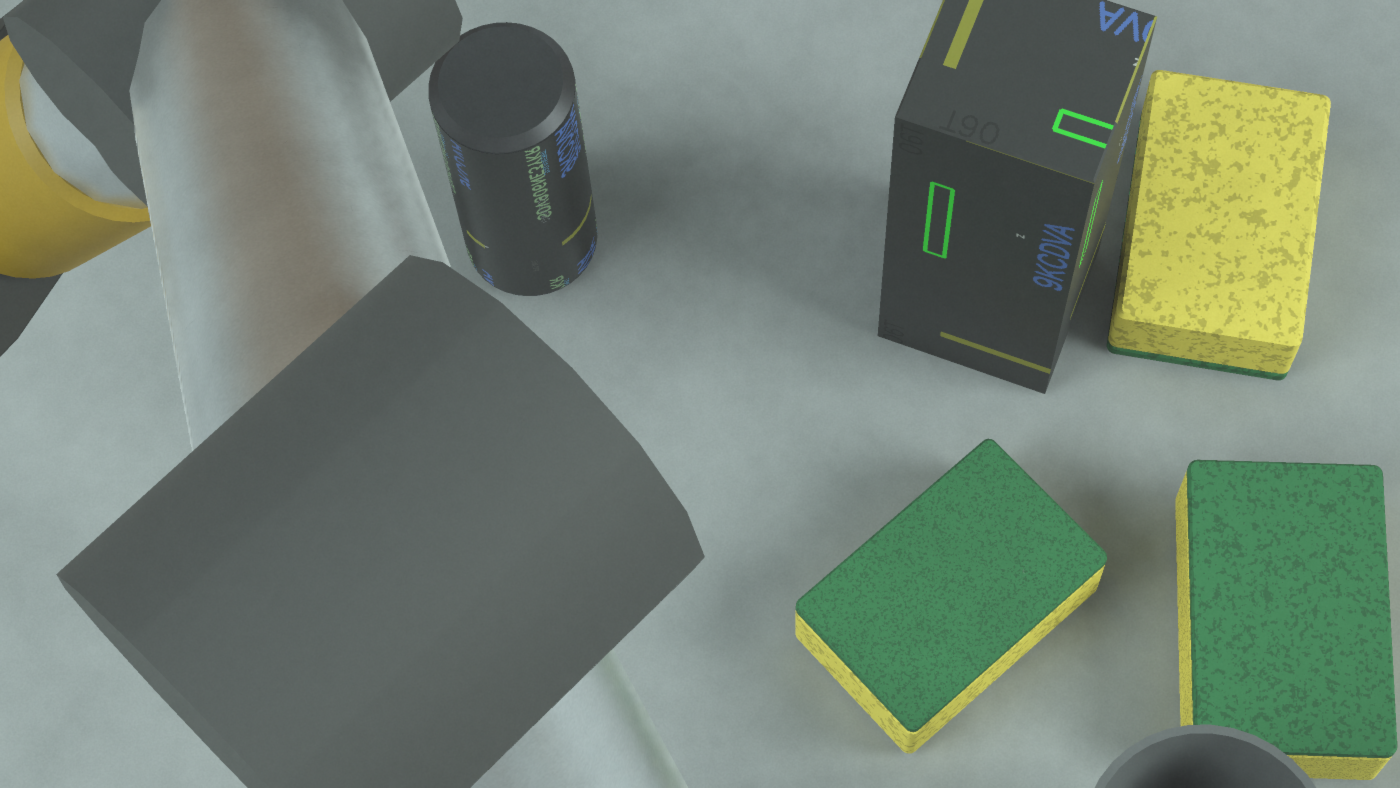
How far is the box at pixel x=1007, y=178 from me, looking through this camera?
=> The depth is 92.7 cm.
How far is the sponge at pixel x=1220, y=225 from me, looking through this camera?
=> Its depth is about 106.4 cm.
Which is closer: pixel x=1107, y=2, pixel x=611, y=95?
=> Should be pixel x=1107, y=2.
how far away is the can at pixel x=515, y=157 from the camera in this shot
=> Approximately 98.6 cm.
What is the direct line distance between the box at pixel x=1007, y=178 and the can at pixel x=515, y=157?
=> I'd say 18.0 cm.
